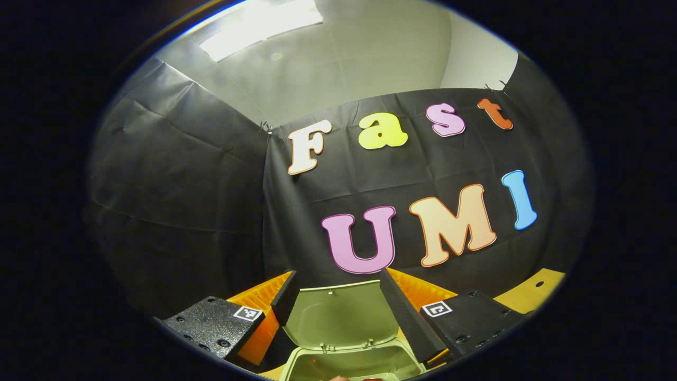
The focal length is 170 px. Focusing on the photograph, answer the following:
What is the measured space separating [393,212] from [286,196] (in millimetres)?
490

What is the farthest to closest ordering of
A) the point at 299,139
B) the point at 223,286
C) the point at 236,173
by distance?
1. the point at 299,139
2. the point at 236,173
3. the point at 223,286

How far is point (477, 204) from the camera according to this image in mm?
479

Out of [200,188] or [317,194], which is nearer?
[200,188]

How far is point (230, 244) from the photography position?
1.702 feet

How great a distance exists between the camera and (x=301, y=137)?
856 millimetres

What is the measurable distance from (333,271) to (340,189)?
388 mm

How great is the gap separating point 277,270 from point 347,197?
52.0 cm

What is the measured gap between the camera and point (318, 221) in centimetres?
68.5

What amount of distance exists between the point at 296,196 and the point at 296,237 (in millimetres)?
212

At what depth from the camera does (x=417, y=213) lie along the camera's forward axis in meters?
0.561

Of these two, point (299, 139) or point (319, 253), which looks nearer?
point (319, 253)

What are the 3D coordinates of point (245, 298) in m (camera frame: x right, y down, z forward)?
(-0.061, 0.079, 0.075)

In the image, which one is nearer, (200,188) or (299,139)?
(200,188)

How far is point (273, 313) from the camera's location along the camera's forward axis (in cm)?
7.3

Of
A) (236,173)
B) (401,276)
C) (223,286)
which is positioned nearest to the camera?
(401,276)

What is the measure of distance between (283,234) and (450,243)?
71.5 cm

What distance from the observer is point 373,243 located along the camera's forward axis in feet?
1.927

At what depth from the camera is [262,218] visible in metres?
0.758

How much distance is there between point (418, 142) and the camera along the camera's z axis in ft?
2.112

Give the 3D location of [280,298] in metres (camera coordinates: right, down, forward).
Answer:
(-0.040, 0.083, 0.089)

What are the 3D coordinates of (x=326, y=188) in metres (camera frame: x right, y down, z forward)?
(-0.053, -0.018, 0.717)

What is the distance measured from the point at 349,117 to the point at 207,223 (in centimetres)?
84.6
